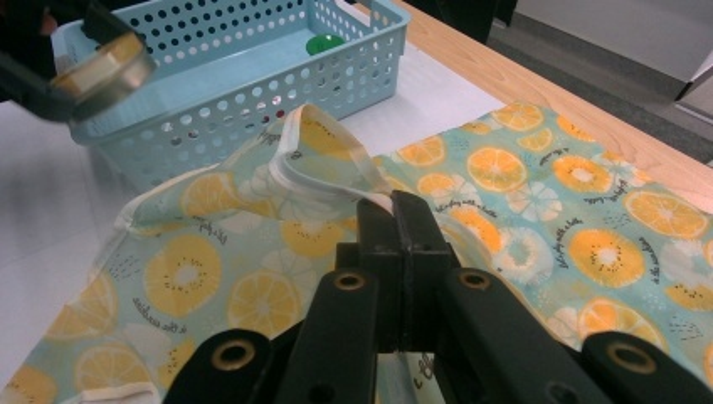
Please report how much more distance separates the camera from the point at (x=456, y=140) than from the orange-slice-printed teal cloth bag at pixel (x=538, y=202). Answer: ~4.6 cm
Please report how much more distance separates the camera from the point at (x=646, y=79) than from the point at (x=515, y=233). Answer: ~107.9 cm
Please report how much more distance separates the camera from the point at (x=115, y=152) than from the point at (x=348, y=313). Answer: ~20.0 cm
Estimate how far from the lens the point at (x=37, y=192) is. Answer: ~33.3 cm
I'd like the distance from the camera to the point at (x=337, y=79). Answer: ~33.2 cm
